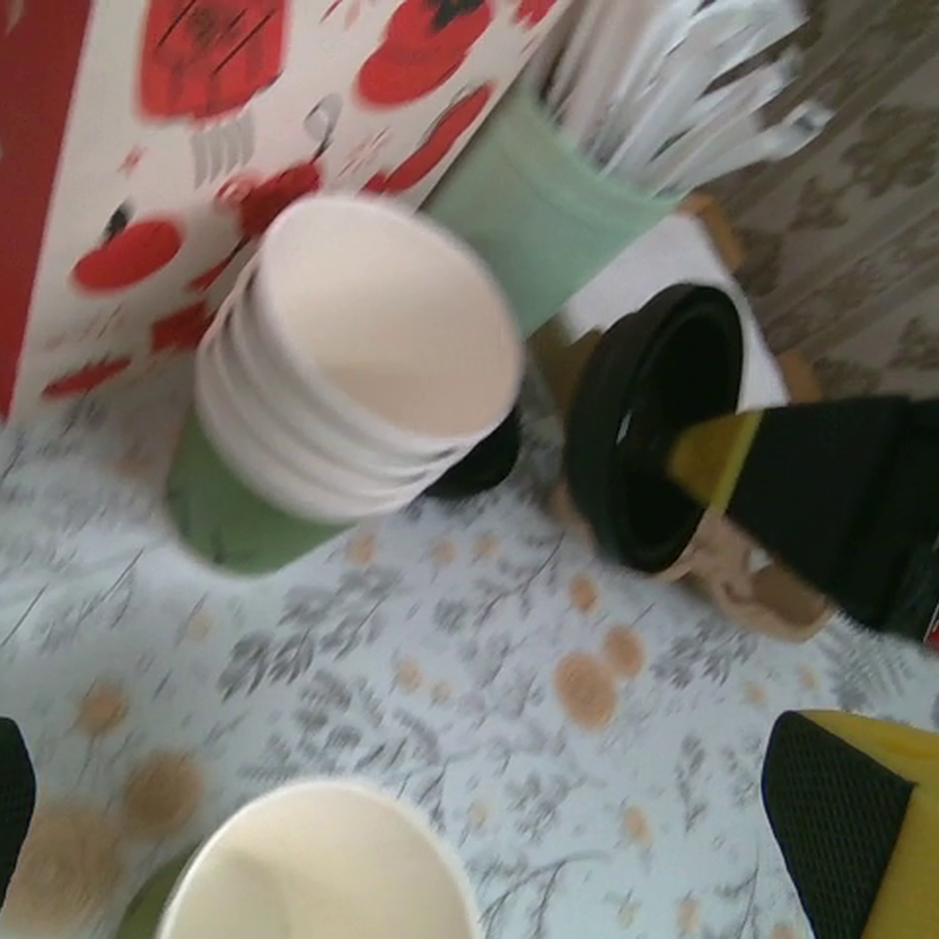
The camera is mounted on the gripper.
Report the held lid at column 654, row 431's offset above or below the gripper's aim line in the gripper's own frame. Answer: down by 1.3 in
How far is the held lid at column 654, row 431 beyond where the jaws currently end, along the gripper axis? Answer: approx. 7.1 in
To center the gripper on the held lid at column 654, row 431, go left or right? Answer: right
